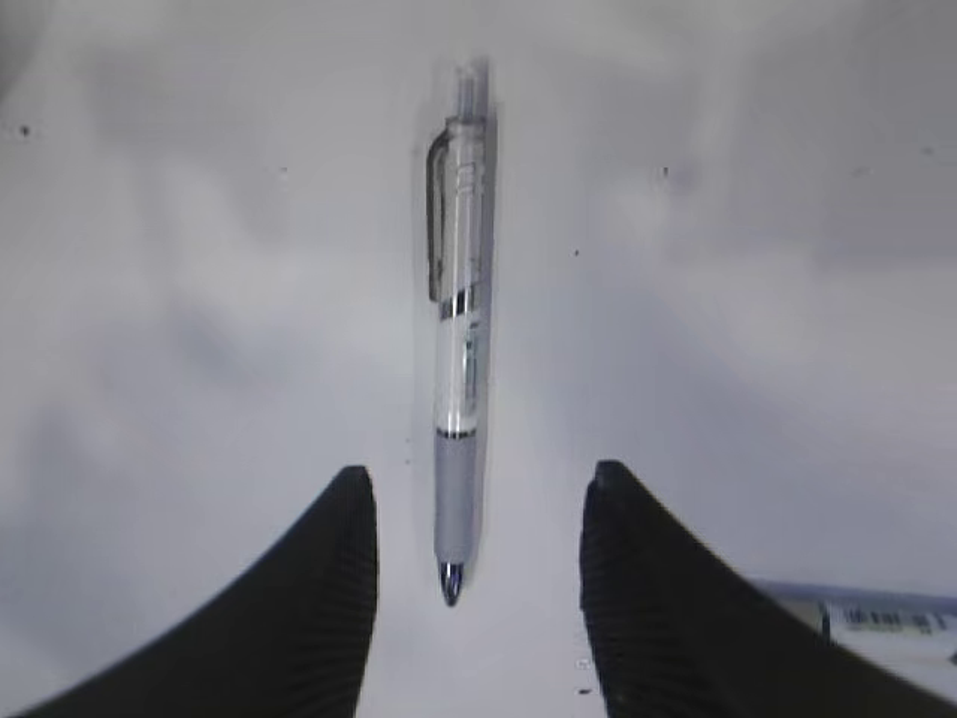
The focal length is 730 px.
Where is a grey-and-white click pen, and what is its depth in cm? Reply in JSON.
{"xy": [459, 337], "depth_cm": 20.5}
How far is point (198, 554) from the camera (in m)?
0.24
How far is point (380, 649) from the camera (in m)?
0.24
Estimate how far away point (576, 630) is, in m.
0.22
